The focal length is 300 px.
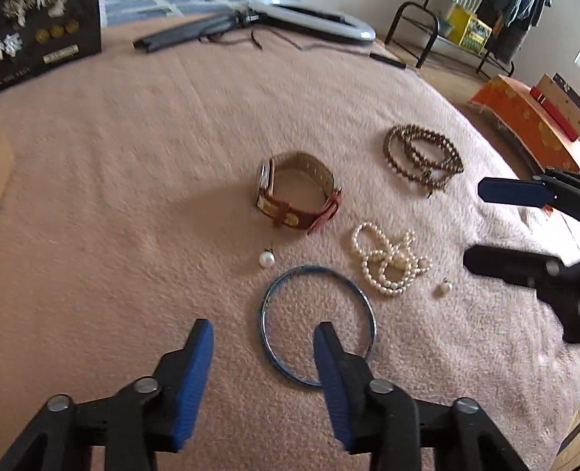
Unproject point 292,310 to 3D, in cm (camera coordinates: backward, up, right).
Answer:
(-16.0, -4.0, 0.2)

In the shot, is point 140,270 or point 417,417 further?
point 140,270

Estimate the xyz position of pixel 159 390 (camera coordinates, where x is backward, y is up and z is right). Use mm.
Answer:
(-68, -42, -35)

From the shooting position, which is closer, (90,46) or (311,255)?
(311,255)

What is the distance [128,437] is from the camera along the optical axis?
0.165ft

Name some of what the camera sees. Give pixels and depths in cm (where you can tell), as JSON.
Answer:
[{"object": "pink blanket", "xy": [113, 198], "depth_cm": 16.9}, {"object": "blue bangle", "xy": [317, 325]}, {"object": "red-strapped watch", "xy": [299, 198]}, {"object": "pearl strand", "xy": [389, 259]}, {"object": "loose pearl", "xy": [267, 259], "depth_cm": 16.8}]

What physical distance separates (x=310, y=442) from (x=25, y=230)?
0.210 m

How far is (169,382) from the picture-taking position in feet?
0.243

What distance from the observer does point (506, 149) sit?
1.245m

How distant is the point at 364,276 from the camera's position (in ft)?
0.602

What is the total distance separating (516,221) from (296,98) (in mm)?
289

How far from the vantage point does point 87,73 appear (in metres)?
0.246

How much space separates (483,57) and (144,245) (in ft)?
8.603

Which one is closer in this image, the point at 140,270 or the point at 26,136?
the point at 140,270

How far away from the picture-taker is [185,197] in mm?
183

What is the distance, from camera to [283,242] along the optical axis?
0.182m

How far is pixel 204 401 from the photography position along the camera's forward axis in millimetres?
122

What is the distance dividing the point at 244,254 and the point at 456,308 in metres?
0.156
